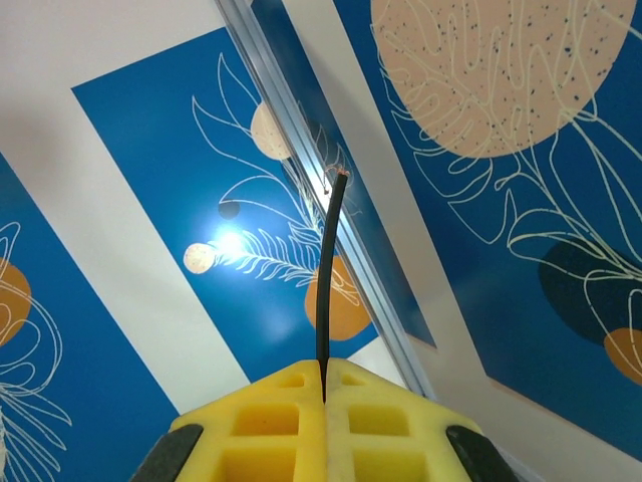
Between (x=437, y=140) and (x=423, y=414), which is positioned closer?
(x=423, y=414)

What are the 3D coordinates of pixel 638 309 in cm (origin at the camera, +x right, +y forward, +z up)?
(23.8, 29.0, -5.1)

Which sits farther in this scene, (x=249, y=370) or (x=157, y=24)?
(x=249, y=370)

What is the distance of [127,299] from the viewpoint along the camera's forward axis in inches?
24.27

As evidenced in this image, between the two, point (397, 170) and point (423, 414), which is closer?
point (423, 414)

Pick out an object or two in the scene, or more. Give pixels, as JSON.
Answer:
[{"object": "black cable", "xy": [323, 282]}]

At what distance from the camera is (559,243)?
12.78 inches

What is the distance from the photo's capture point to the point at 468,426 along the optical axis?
65mm

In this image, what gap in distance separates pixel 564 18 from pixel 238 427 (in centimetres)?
29.0

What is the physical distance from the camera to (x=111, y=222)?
23.62 inches

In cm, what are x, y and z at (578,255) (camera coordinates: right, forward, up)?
(20.8, 31.4, -1.2)

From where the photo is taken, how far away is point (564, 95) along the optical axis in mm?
261

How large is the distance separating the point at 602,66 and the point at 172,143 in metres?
0.559

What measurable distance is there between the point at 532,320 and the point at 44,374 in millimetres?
668

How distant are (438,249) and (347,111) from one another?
21.6 cm

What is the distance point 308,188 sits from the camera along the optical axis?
27.37 inches

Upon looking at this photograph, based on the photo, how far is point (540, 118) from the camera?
285mm

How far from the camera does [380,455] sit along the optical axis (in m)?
0.059
